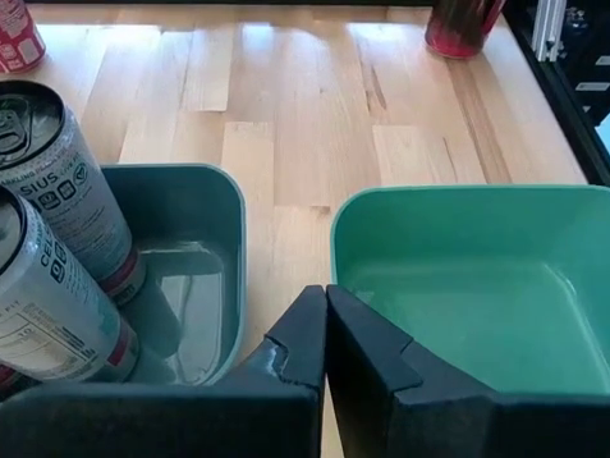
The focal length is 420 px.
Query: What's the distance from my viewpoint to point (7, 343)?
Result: 6.0 inches
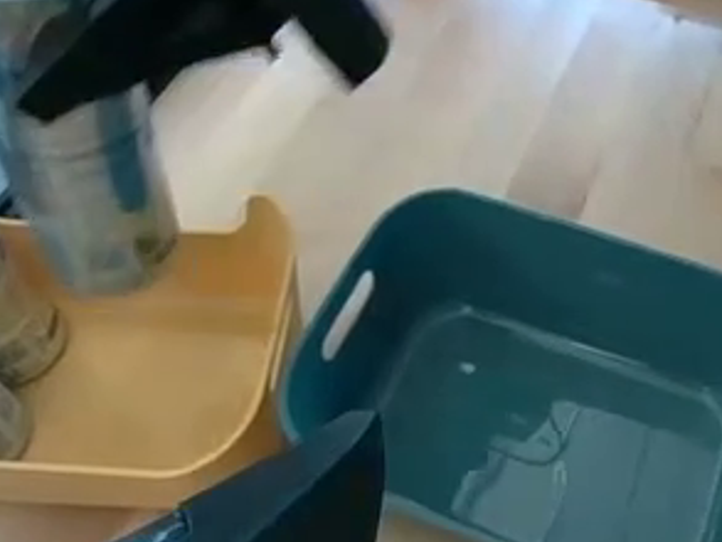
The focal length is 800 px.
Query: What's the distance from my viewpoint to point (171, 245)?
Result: 14.4 inches
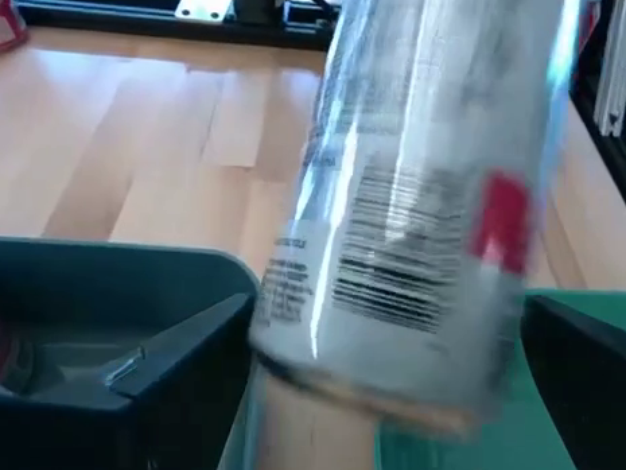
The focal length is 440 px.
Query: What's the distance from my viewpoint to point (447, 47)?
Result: 3.1 inches
